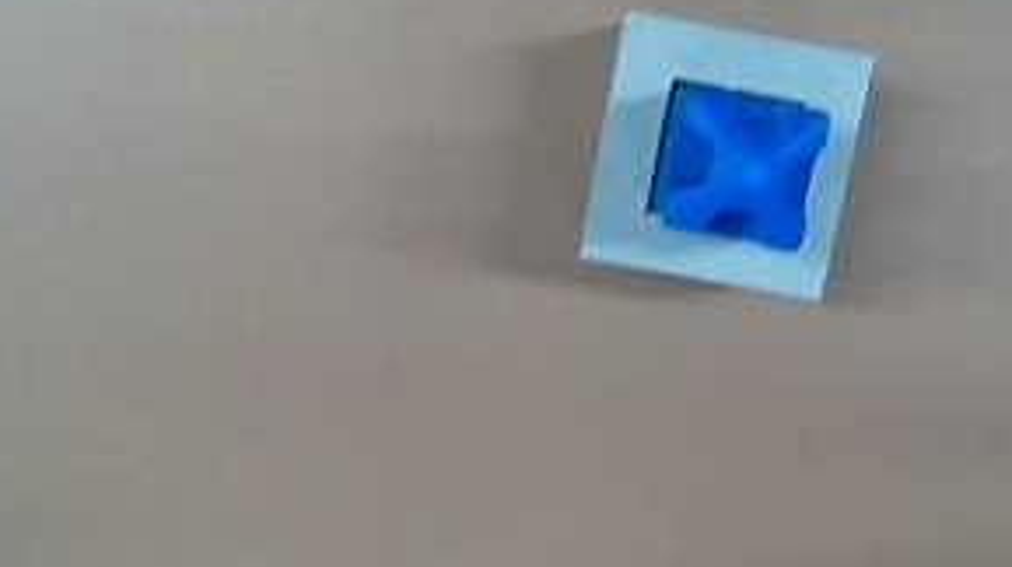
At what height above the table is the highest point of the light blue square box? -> 0.078 meters
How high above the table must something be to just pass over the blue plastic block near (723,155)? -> 0.093 meters
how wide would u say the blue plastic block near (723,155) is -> 0.089 meters
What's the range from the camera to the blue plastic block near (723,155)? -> 0.473 meters
